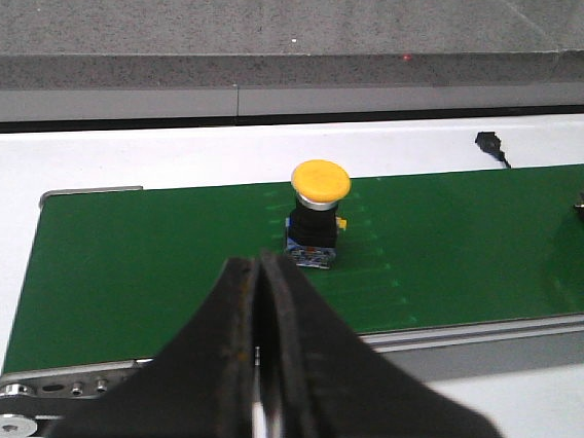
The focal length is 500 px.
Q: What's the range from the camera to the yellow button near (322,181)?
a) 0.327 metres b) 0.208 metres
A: a
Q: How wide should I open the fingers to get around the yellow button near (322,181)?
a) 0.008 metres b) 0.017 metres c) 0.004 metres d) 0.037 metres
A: d
